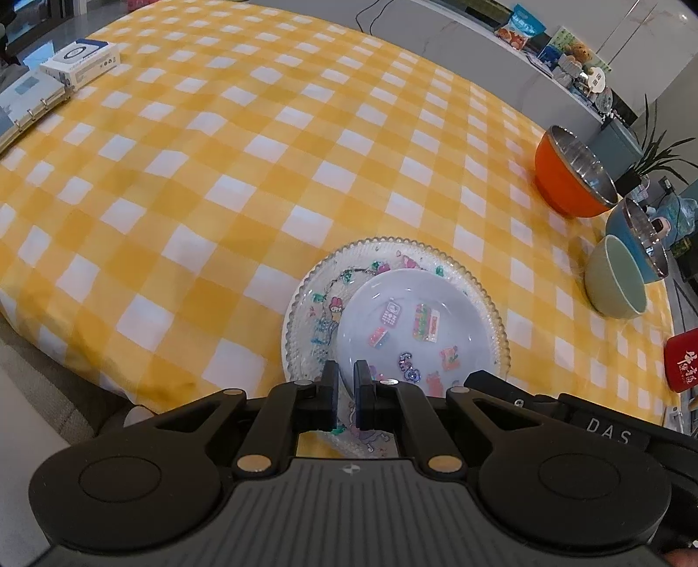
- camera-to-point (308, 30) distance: 35.7 cm.
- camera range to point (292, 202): 22.0 cm.
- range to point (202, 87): 24.8 cm.
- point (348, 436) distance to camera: 14.8 cm.
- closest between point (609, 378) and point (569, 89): Point (609, 378).
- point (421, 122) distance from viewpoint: 31.2 cm.
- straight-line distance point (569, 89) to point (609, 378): 165.1 cm.
